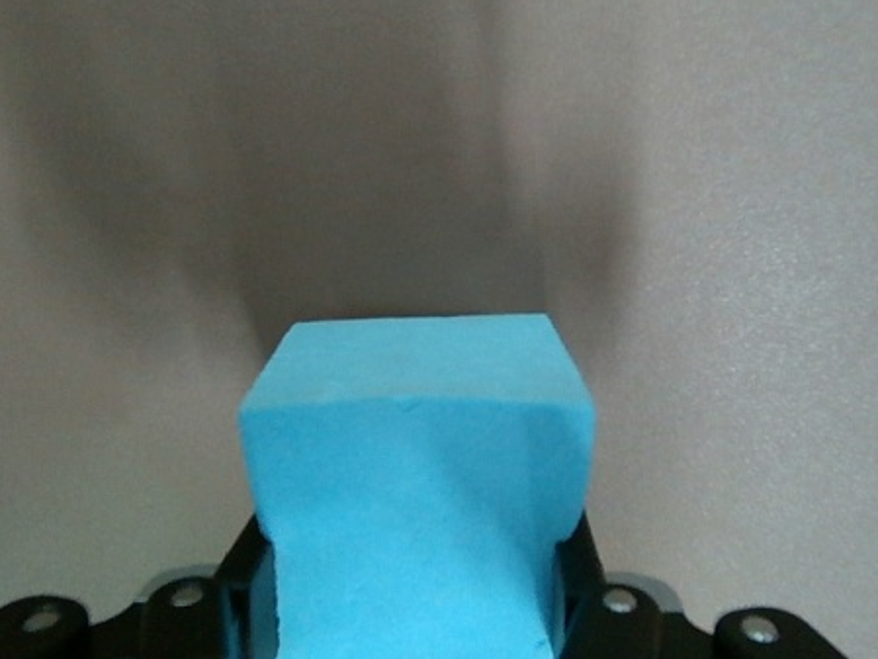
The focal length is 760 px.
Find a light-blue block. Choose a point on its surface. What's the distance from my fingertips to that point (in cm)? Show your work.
Where the fingertips would meet: at (423, 557), depth ≈ 16.4 cm
Light-blue block: at (419, 446), depth ≈ 12.7 cm
Ahead = object depth − fingertip depth = 12.7 − 16.4 = -3.7 cm
Right of the fingertips ≈ 0.2 cm
Down from the fingertips ≈ -3.3 cm
Distance = √(ahead² + right² + down²) = √((-3.7)² + 0.2² + (-3.3)²) = 5.0 cm
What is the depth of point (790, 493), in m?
0.19
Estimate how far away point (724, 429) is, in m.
0.18
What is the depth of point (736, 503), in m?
0.19
